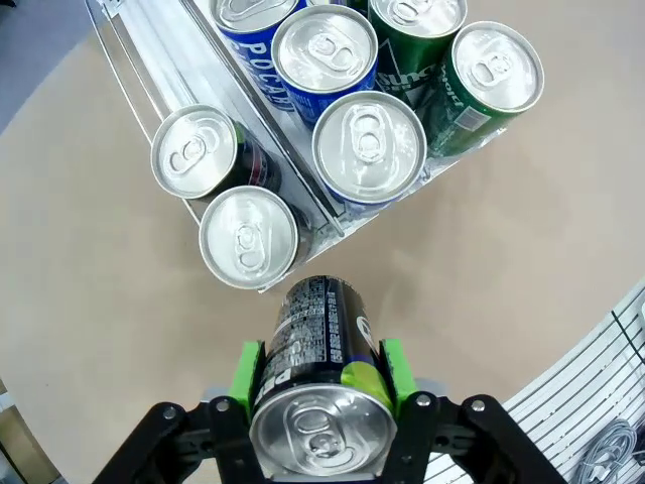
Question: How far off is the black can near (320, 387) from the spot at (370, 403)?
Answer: roughly 16 mm

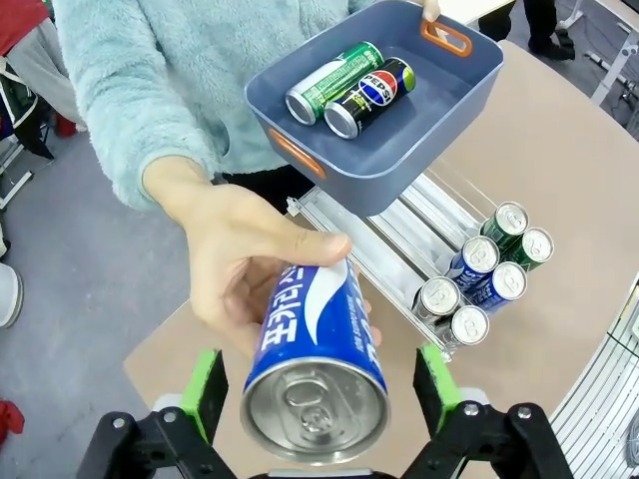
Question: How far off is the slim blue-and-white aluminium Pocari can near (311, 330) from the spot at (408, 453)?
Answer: roughly 488 mm

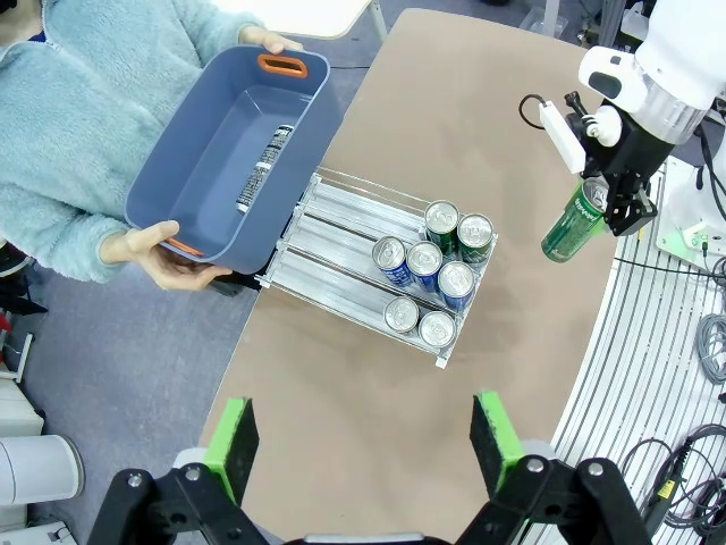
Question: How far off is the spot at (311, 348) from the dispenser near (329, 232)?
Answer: roughly 217 mm

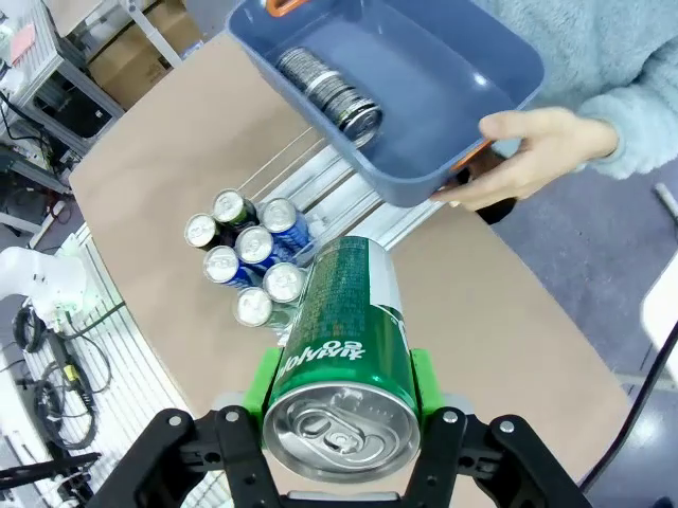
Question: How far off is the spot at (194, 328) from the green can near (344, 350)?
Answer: roughly 604 mm

